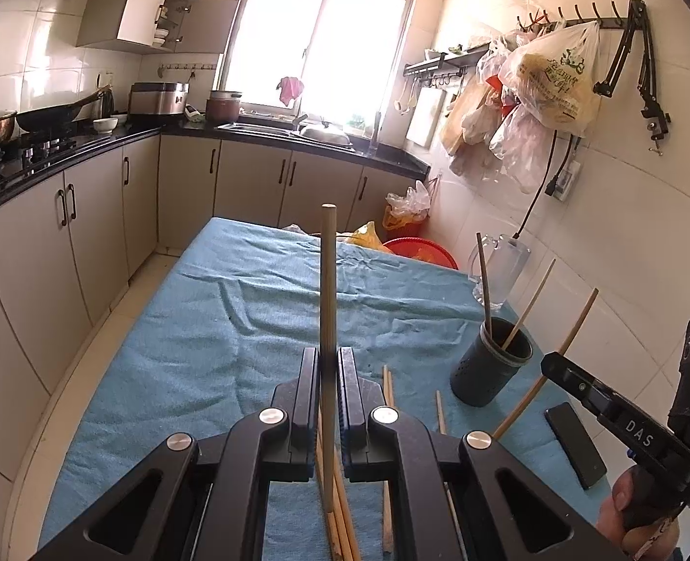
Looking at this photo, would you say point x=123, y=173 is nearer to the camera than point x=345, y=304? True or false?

False

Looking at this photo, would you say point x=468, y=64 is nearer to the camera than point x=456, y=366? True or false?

False

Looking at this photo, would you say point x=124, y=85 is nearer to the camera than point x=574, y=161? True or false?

False

